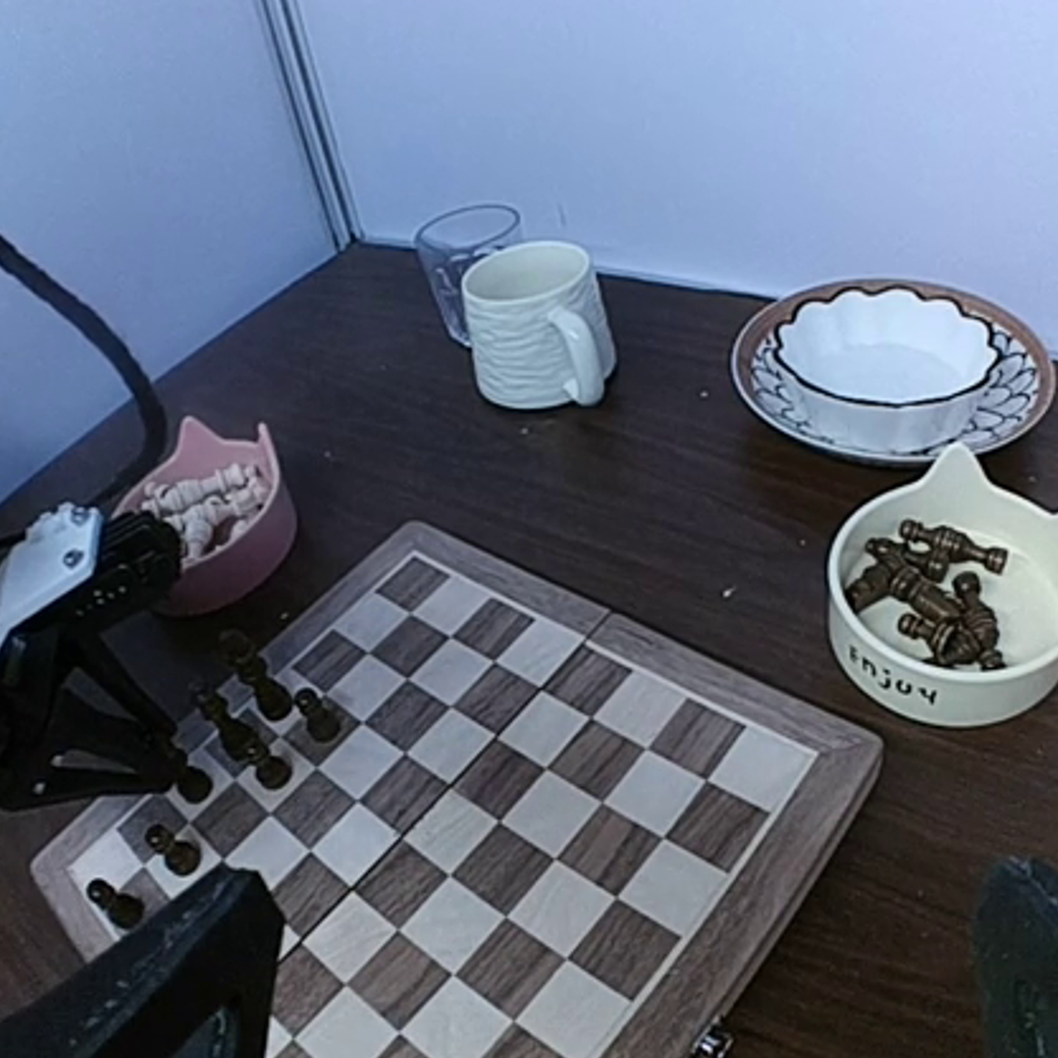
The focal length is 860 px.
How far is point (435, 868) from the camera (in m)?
0.311
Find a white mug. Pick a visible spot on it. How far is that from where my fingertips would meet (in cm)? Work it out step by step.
Where the fingertips would meet: at (628, 927), depth ≈ 9.2 cm
White mug: at (536, 320), depth ≈ 54.7 cm
Forward = object depth - fingertip depth = 54.7 - 9.2 = 45.5 cm
Right of the fingertips ≈ -5.2 cm
Down from the fingertips ≈ -14.8 cm
Straight-line distance = sqrt(forward^2 + right^2 + down^2) = sqrt(45.5^2 + (-5.2)^2 + (-14.8)^2) = 48.1 cm
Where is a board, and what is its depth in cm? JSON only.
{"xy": [569, 823], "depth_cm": 32.2}
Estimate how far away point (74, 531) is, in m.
0.272
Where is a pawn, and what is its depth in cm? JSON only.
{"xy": [107, 894], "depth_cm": 28.6}
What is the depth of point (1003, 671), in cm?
35.1
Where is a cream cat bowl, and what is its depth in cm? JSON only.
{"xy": [1038, 600], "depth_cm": 38.5}
